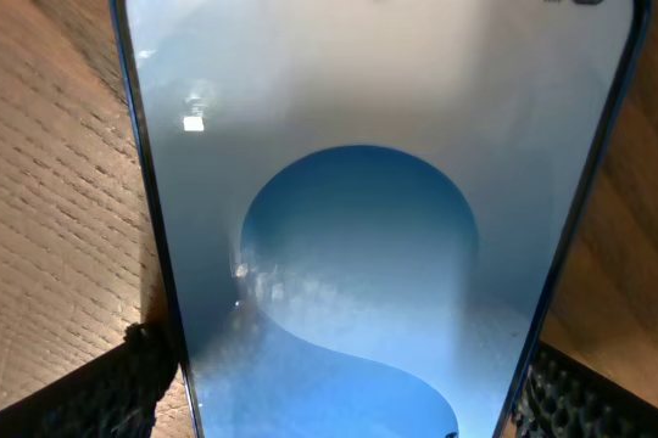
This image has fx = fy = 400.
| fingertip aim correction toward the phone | 7 millimetres right; 56 millimetres up |
